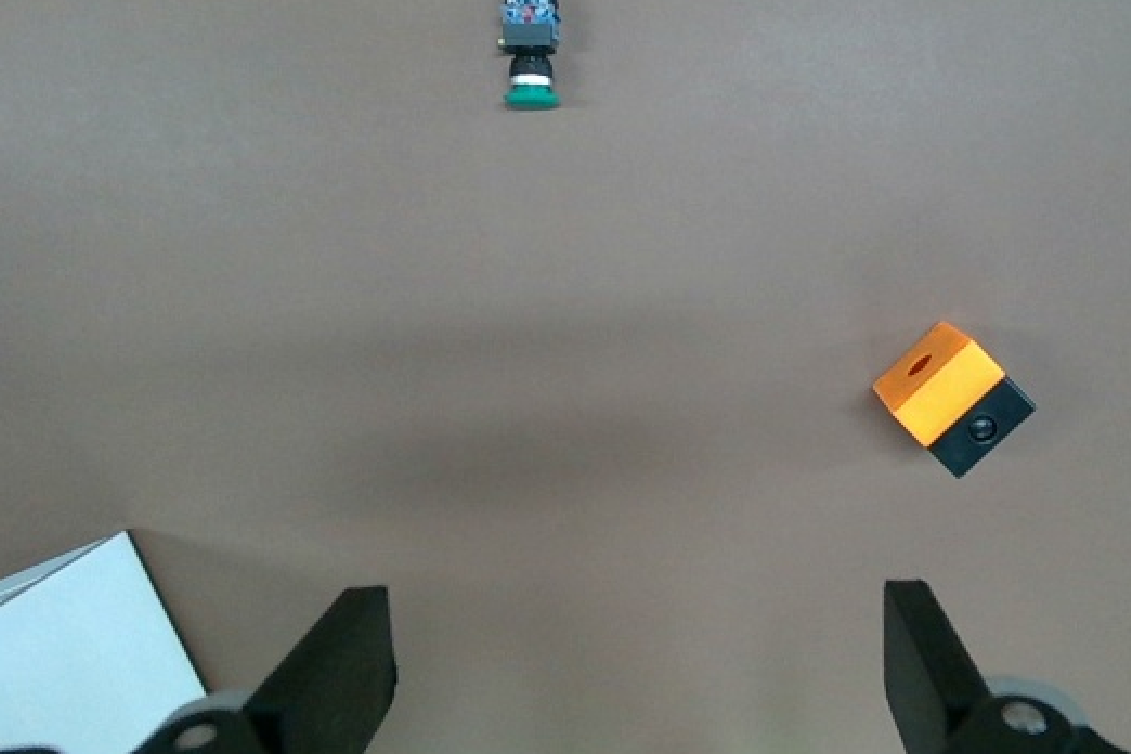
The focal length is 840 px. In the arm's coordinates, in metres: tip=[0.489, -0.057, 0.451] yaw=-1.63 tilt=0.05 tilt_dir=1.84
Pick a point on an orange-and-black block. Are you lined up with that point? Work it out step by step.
Orange-and-black block: at (945, 391)
Spot straight below the gripper: (701, 291)
Gap right in the image ≈ 0.162 m
Gap up in the image ≈ -0.058 m
Image right, in the arm's axes = (cos(yaw), sin(yaw)) = (cos(-1.63), sin(-1.63)) = (-0.059, -0.998)
Image up, in the arm's axes = (-sin(yaw), cos(yaw)) = (0.998, -0.059)
Move = gap right · image right + gap up · image up = 0.162 · (-0.059, -0.998) + (-0.058) · (0.998, -0.059) = (-0.067, -0.158) m
New position = tip + move = (0.489, -0.057) + (-0.067, -0.158) = (0.422, -0.215) m
Length of the move = √((-0.067)² + (-0.158)²) = 0.172 m
Lined up (within 0.02 m)? 0.172 ≥ 0.02, so no
